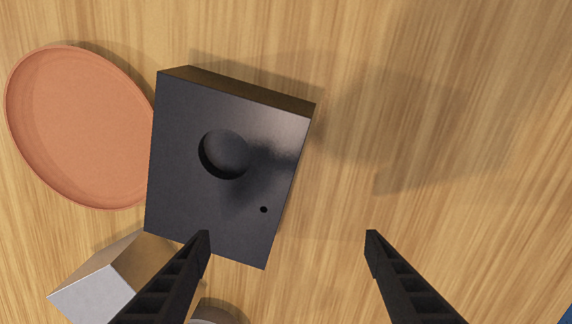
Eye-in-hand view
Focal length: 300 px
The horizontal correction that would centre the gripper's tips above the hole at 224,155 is 6.0 cm.
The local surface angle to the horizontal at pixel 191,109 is 0 deg.
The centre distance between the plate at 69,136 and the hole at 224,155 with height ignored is 12.2 cm.
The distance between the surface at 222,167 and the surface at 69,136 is 13.9 cm.
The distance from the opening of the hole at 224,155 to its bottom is 0.8 cm.
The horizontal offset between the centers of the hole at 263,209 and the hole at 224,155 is 4.3 cm.
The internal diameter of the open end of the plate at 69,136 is 12.6 cm.
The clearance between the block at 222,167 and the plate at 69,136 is 0.4 cm.
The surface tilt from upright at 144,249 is 0 deg.
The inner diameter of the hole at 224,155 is 3.3 cm.
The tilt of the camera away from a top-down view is 24 deg.
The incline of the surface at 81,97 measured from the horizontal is 0 deg.
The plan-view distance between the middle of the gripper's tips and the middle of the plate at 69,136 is 16.8 cm.
